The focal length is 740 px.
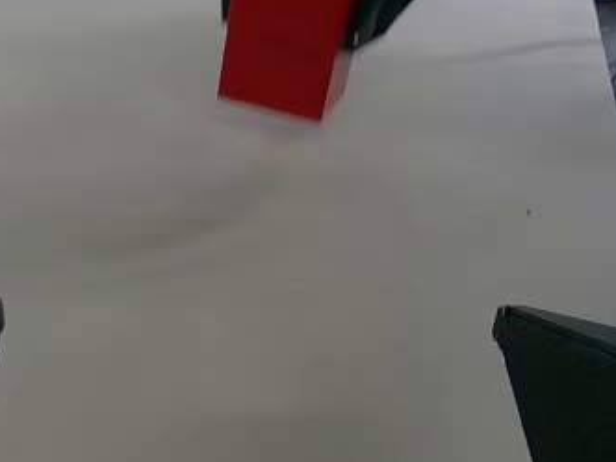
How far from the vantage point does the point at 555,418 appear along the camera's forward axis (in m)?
0.09

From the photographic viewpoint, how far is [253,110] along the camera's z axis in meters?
0.27

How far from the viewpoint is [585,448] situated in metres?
0.08

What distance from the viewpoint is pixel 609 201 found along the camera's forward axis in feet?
0.85

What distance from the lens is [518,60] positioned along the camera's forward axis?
0.34 metres

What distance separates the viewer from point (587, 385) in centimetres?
8.4

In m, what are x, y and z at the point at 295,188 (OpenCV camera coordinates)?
(-0.004, -0.013, 0.233)

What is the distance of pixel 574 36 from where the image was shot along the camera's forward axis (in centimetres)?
37.8

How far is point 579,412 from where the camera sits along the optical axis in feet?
0.28

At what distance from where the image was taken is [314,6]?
23.7cm
